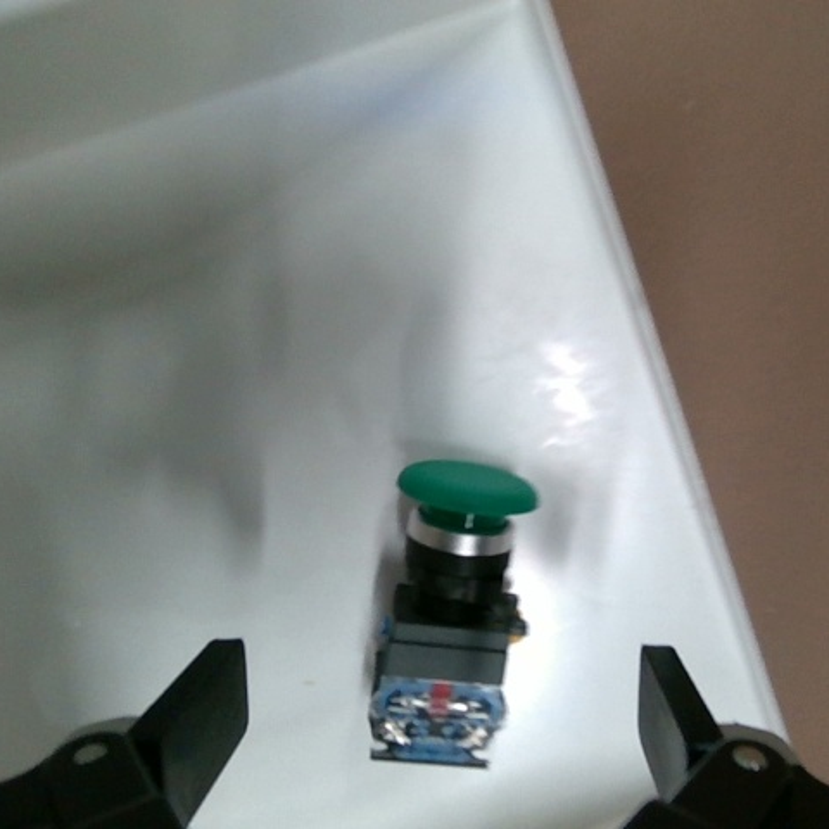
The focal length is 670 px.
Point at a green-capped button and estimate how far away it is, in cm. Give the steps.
Location: (463, 496)
Edges: (404, 492), (538, 502)
Span in the image = sqrt((538 - 404)^2 + (502 - 492)^2) = 134 px
Physical span: about 4.1 cm
Depth = focal length * physical span / span in the image = 670 * 4.1 / 134 = 20.5 cm
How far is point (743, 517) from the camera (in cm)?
26.3
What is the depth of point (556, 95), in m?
0.210
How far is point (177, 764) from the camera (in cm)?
11.6
